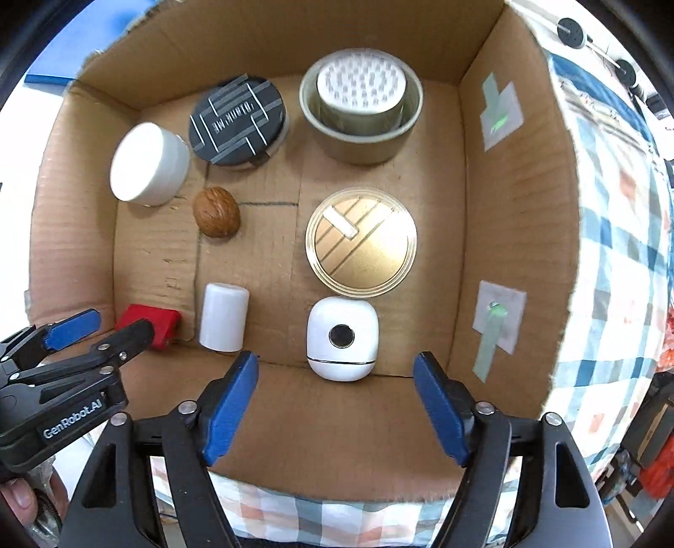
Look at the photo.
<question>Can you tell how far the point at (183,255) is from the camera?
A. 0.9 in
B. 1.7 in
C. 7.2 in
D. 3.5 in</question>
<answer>C</answer>
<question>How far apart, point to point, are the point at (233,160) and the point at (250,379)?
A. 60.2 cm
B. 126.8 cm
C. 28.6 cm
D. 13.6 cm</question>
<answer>D</answer>
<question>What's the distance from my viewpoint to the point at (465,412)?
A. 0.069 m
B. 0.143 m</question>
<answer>A</answer>
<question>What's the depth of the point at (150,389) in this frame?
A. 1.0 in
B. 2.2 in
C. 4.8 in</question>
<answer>C</answer>
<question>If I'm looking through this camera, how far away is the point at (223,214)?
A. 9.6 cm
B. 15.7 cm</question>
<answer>B</answer>
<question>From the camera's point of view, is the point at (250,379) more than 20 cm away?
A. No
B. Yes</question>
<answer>A</answer>
